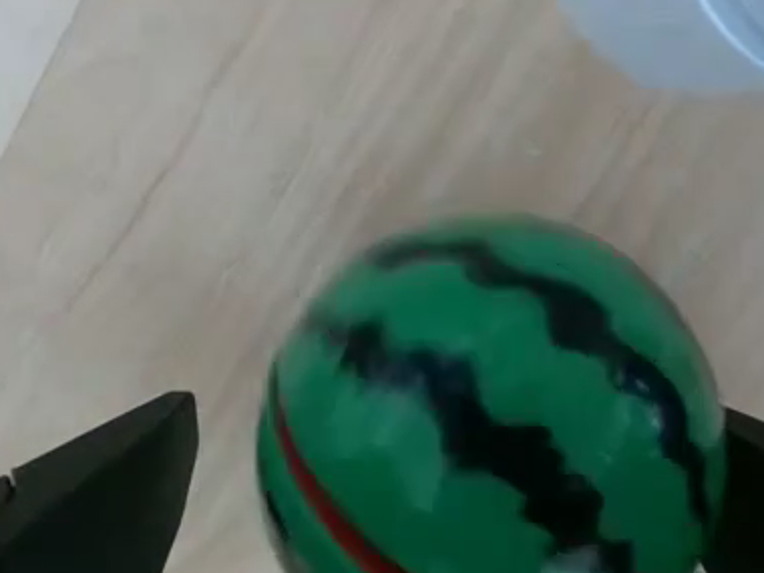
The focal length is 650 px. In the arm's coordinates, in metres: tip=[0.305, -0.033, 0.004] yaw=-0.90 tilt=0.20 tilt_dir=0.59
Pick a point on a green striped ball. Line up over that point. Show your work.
Green striped ball: at (495, 427)
Going straight down, the gripper lands at: (429, 426)
Gap right in the picture ≈ 0.004 m
Gap up in the picture ≈ 0.013 m
Picture right, in the arm's axes = (cos(yaw), sin(yaw)) = (cos(-0.90), sin(-0.90)) = (0.622, -0.783)
Picture up, in the arm's axes = (-sin(yaw), cos(yaw)) = (0.783, 0.622)
Move = gap right · picture right + gap up · picture up = 0.004 · (0.622, -0.783) + 0.013 · (0.783, 0.622) = (0.013, 0.005) m
New position = tip + move = (0.305, -0.033) + (0.013, 0.005) = (0.318, -0.028) m
Distance to move = √(0.013² + 0.005²) = 0.014 m
Lined up before the move (within 0.02 m)? 0.014 < 0.02, so yes
